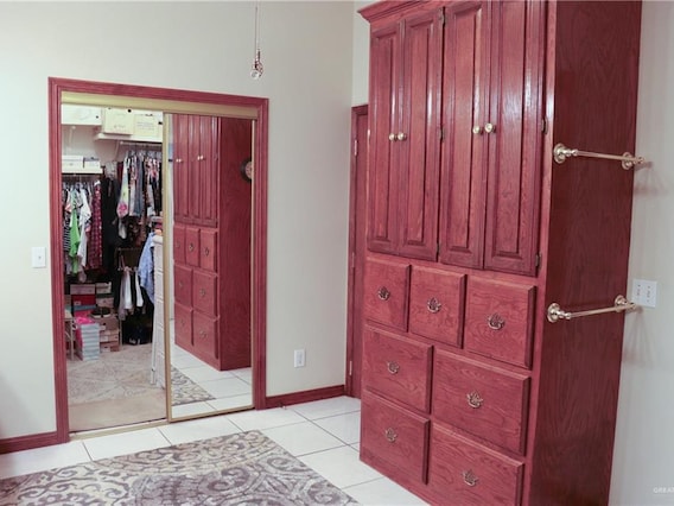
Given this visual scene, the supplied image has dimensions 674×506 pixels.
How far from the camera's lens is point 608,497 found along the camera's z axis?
2.69 metres

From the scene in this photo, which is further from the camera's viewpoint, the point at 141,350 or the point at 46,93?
the point at 141,350

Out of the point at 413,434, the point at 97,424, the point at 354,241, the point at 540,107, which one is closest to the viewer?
the point at 540,107

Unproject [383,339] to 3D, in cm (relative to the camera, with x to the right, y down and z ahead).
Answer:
(25, 46, 313)

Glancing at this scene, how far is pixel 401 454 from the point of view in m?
3.03

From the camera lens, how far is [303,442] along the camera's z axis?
3588 millimetres

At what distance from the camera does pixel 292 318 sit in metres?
4.26

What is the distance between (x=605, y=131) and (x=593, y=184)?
23 cm

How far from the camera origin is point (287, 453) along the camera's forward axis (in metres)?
3.42

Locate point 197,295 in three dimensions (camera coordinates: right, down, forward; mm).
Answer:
(-950, 287, 3994)

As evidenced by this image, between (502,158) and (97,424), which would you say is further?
(97,424)

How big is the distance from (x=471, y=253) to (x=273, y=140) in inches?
77.3

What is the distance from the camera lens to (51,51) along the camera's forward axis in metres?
3.32

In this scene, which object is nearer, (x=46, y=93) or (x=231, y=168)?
(x=46, y=93)

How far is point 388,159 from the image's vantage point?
309 cm

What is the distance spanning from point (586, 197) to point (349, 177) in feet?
7.41

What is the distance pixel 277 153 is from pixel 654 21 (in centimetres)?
241

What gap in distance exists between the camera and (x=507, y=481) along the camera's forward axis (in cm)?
244

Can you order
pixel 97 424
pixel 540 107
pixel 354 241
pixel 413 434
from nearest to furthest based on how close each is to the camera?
pixel 540 107 → pixel 413 434 → pixel 97 424 → pixel 354 241

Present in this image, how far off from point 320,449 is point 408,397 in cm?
83

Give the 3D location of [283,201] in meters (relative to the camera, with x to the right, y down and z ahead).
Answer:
(-0.38, -0.37, 4.14)

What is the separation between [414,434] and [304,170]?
2077 mm

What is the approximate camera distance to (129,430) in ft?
12.2
